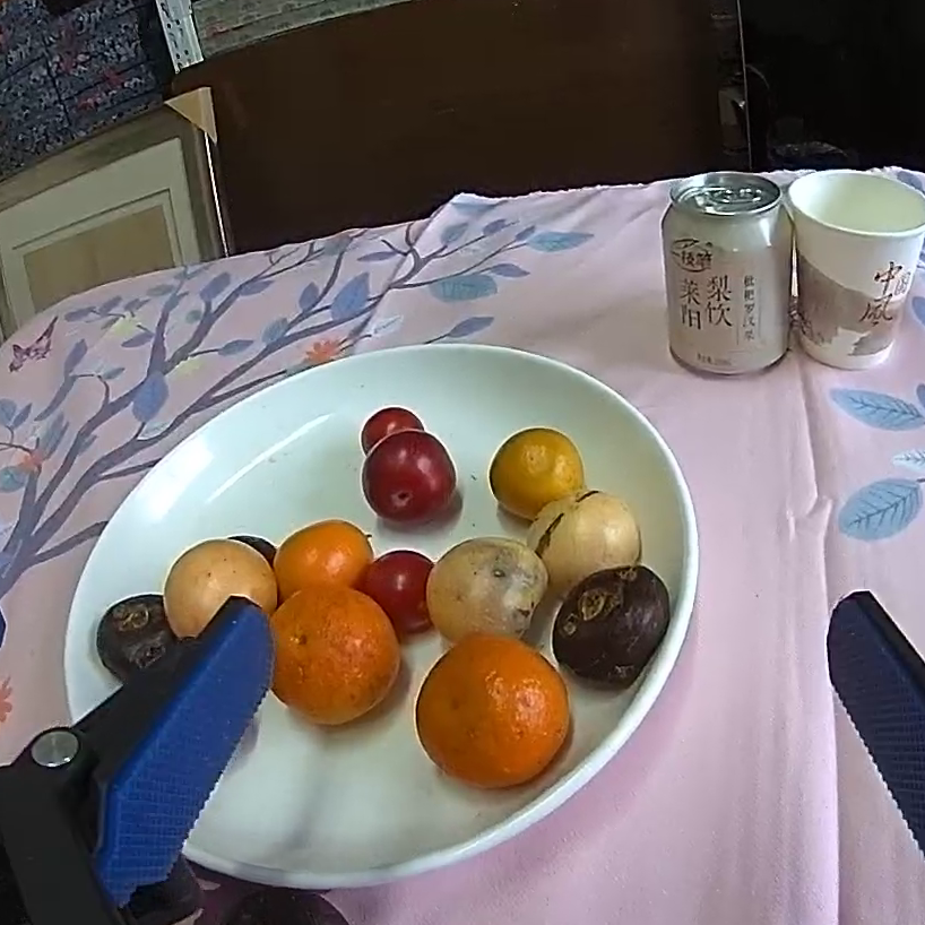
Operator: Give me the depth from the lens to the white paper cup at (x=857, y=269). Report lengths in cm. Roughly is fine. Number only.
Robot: 30
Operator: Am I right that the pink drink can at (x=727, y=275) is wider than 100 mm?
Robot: no
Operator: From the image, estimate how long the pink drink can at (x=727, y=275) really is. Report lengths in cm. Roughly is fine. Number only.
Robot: 10
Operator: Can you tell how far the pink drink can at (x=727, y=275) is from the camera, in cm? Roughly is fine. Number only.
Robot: 31
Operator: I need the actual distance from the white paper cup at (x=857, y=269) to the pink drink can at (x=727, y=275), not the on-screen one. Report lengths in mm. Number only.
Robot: 62
